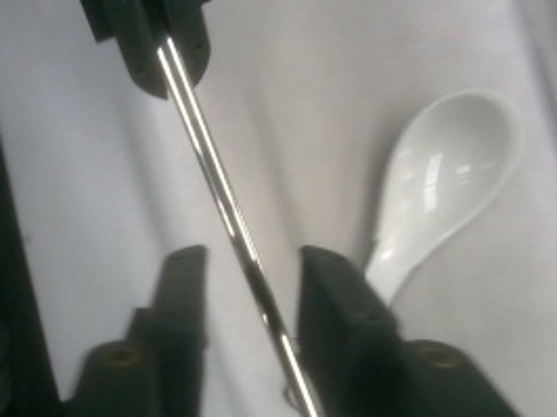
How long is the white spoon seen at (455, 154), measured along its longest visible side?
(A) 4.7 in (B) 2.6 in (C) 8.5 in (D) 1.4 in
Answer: B
